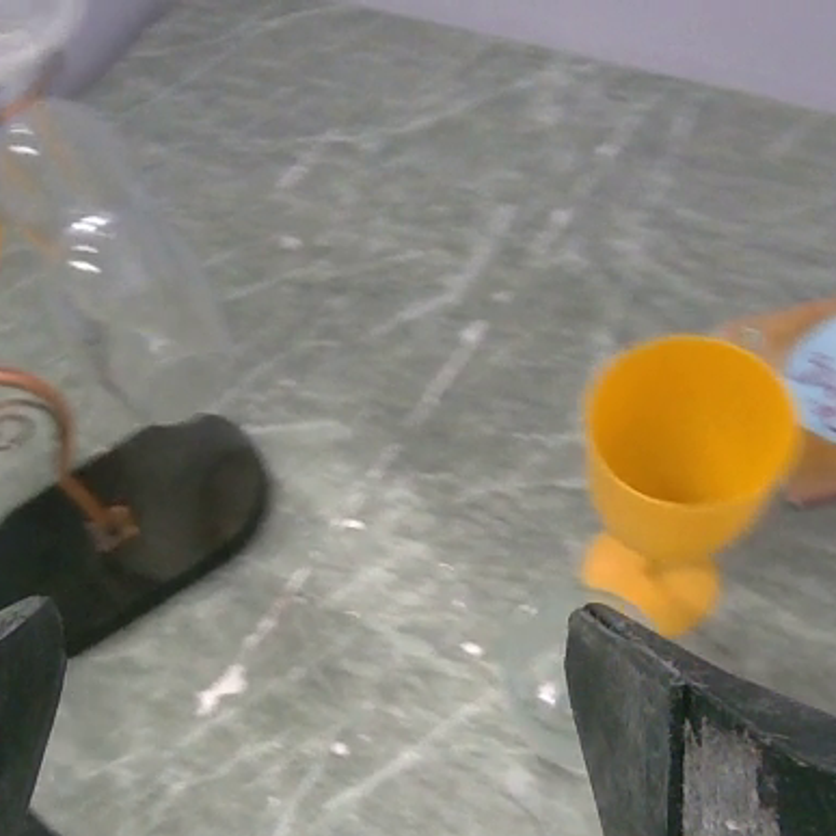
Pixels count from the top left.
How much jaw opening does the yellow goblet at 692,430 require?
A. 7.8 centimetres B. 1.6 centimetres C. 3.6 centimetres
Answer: A. 7.8 centimetres
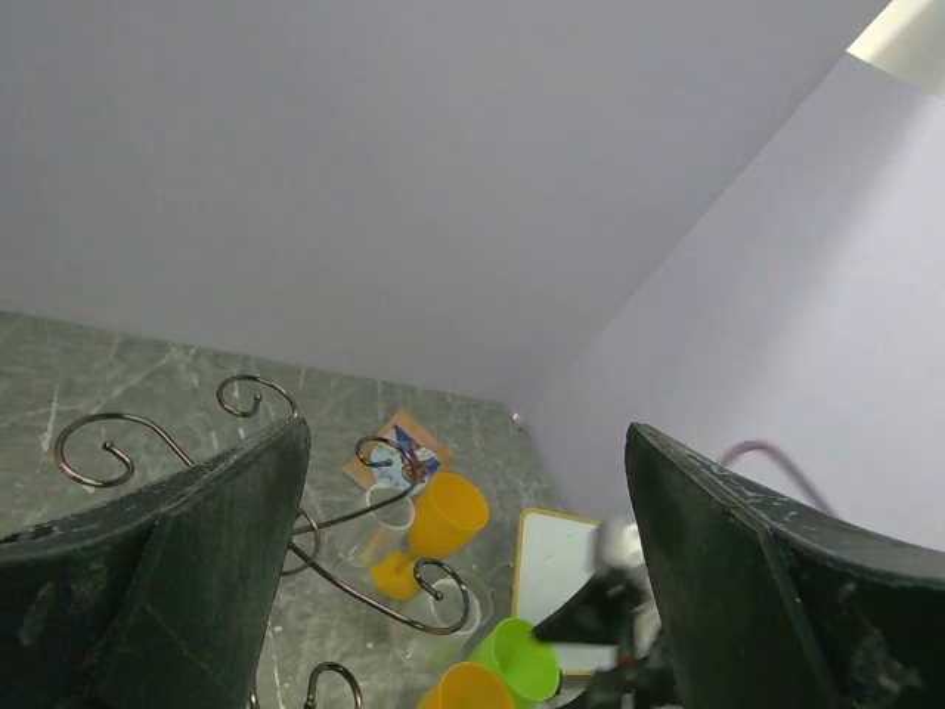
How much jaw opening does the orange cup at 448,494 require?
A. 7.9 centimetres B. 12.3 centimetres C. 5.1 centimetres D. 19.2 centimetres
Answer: A. 7.9 centimetres
